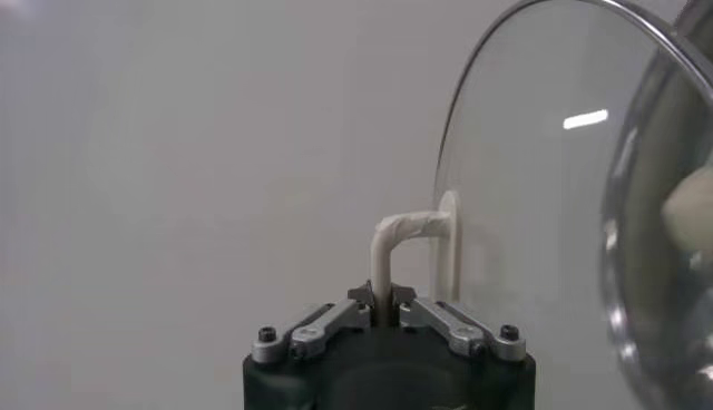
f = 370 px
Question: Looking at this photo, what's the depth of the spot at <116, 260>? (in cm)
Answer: 61.4 centimeters from the camera.

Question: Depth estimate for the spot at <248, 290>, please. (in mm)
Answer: It's 580 millimeters away.

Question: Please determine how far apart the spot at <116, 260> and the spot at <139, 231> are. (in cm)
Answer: Close to 6.4 centimeters.

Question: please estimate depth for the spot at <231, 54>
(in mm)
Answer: It's 616 millimeters away.

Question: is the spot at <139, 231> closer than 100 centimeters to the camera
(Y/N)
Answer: Y

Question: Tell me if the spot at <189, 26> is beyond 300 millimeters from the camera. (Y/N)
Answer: Y

